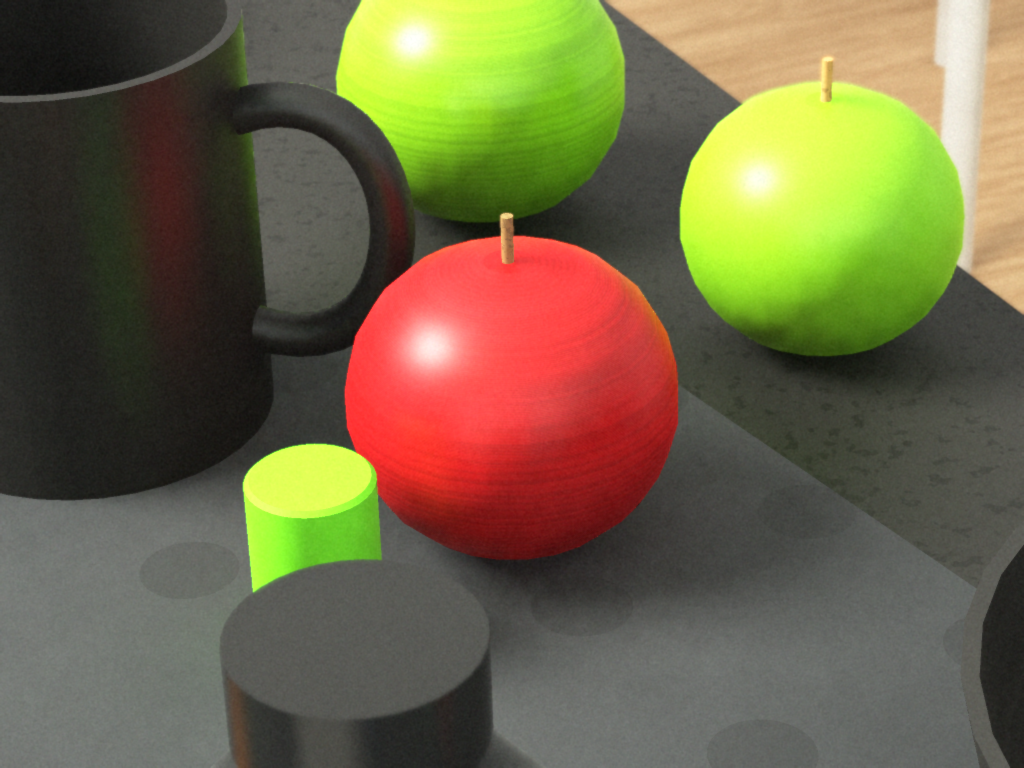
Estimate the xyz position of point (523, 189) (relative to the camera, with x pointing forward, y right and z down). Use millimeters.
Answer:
(660, 3, -48)

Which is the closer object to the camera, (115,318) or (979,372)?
(115,318)

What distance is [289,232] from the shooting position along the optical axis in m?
0.686

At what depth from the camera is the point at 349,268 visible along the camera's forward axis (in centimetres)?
66.9

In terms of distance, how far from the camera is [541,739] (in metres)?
0.504

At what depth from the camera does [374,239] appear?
574 mm

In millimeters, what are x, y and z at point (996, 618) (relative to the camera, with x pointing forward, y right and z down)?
(444, 81, 39)

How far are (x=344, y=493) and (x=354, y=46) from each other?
0.187 meters

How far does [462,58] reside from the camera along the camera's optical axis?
64.4 cm

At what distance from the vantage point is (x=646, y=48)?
781 millimetres

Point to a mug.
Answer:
[153, 242]

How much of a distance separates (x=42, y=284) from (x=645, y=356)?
126 mm

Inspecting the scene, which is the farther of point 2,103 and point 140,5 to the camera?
point 140,5

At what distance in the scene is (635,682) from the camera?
20.40 inches

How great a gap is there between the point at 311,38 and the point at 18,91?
0.635ft

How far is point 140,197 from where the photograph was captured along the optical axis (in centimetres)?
54.8

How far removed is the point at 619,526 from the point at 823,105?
0.363ft

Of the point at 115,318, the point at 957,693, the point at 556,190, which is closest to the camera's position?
the point at 957,693
